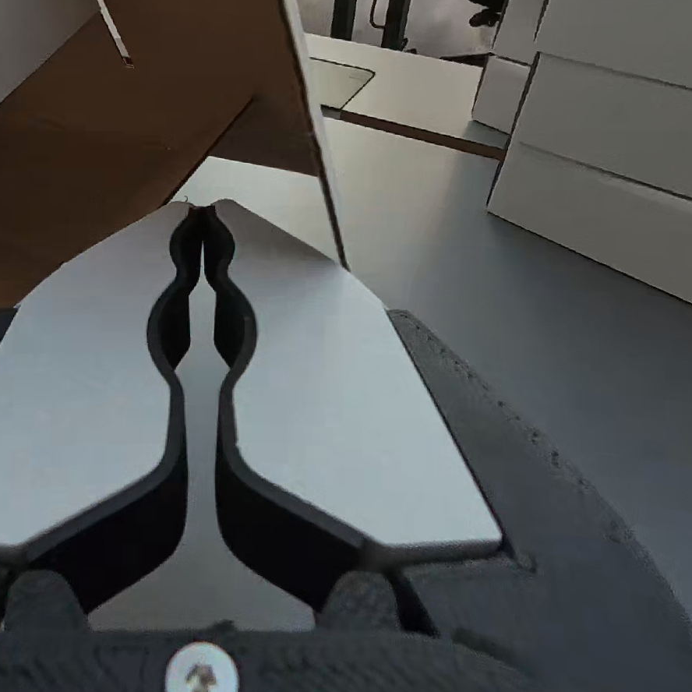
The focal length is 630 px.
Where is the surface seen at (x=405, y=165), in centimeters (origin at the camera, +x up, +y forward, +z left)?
(12.9, 45.0, -3.7)

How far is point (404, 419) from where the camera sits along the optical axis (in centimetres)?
8.4

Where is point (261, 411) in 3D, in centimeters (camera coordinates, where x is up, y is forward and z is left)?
(-0.8, 8.1, 1.2)

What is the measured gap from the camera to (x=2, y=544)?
0.06 metres

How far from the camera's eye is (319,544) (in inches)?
2.82

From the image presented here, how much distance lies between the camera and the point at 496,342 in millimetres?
334

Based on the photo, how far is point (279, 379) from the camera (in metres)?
0.09

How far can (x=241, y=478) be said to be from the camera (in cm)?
7.3

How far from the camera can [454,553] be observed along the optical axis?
0.07 meters

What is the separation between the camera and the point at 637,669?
0.07 metres

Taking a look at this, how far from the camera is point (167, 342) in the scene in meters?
0.10

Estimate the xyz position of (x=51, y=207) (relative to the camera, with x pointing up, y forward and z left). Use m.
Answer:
(0.045, 0.185, 0.097)
